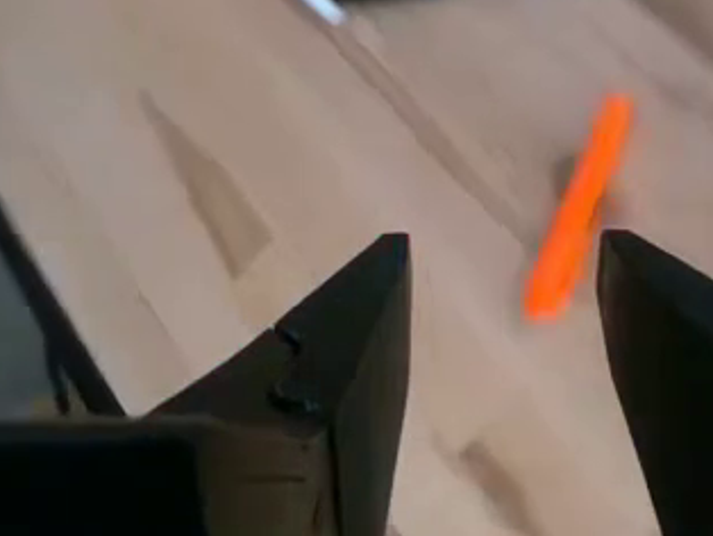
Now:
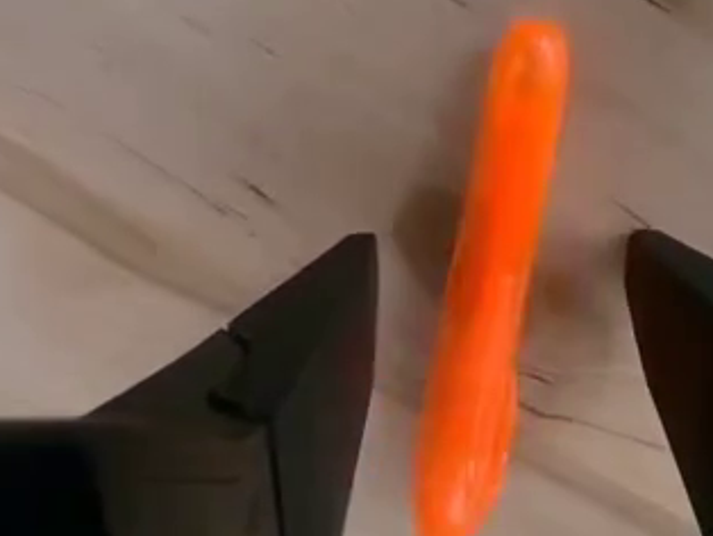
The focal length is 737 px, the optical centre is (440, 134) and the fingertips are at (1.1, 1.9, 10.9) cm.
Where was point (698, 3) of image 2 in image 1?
[687, 104]
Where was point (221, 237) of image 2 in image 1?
[489, 167]
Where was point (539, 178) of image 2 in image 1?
[611, 154]
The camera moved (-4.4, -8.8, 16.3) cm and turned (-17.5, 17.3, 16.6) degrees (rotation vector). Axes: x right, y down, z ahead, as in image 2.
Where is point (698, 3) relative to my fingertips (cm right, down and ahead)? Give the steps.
Match in image 1: (687, 104)
Lens distortion: small
Corrected for the turn = (687, 104) rotated by (17.5, -17.3, -16.6) degrees = (414, -163)
Parallax in x = 414 − 698 = -284 px
Pixels from centre = 414 − 440 = -26 px
Depth = (focal length × move right − pixels from centre × move ahead) ÷ parallax = (737 × (-4.4) − (-26) × 16.3) ÷ (-284) = (-3242.8 − (-423.8)) ÷ (-284) = -2819 ÷ (-284) = 9.9 cm
Right of the camera = (x − centre x) × depth ÷ focal length = (698 − 440) × 9.9 ÷ 737 = 3.5 cm
Down from the camera = (y − centre y) × depth ÷ focal length = (3 − 134) × 9.9 ÷ 737 = -1.8 cm
From the fingertips = (right, down, depth) − fingertips = (3.5, -1.8, 9.9) − (1.1, 1.9, 10.9) = (2.4, -3.7, -1.0) cm
Between the fingers? no
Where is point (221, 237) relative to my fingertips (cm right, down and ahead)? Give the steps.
Match in image 1: (489, 167)
Lens distortion: small
Corrected for the turn = (489, 167) rotated by (17.5, -17.3, -16.6) degrees = (236, -46)
Parallax in y = -46 − 237 = -283 px
Pixels from centre = -46 − 134 = -180 px
Depth = (focal length × move down − pixels from centre × move ahead) ÷ parallax = (737 × (-8.8) − (-180) × 16.3) ÷ (-283) = (-6485.6 − (-2934)) ÷ (-283) = -3551.6 ÷ (-283) = 12.5 cm
Right of the camera = (x − centre x) × depth ÷ focal length = (221 − 440) × 12.5 ÷ 737 = -3.7 cm
Down from the camera = (y − centre y) × depth ÷ focal length = (237 − 134) × 12.5 ÷ 737 = 1.7 cm
From the fingertips = (right, down, depth) − fingertips = (-3.7, 1.7, 12.5) − (1.1, 1.9, 10.9) = (-4.8, -0.2, 1.6) cm
Between the fingers? no
